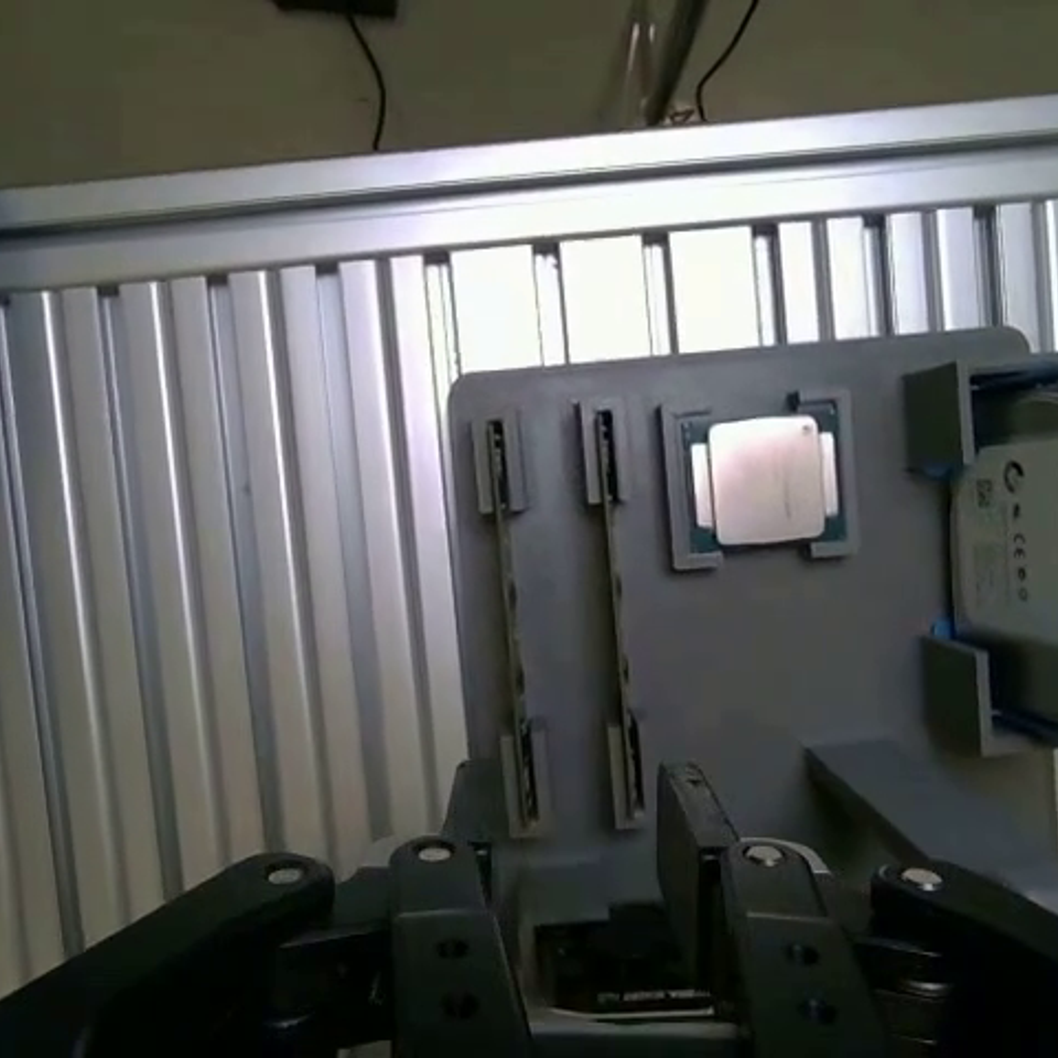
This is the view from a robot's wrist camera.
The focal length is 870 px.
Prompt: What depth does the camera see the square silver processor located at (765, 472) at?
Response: 294mm

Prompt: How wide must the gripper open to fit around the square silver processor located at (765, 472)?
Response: 48mm

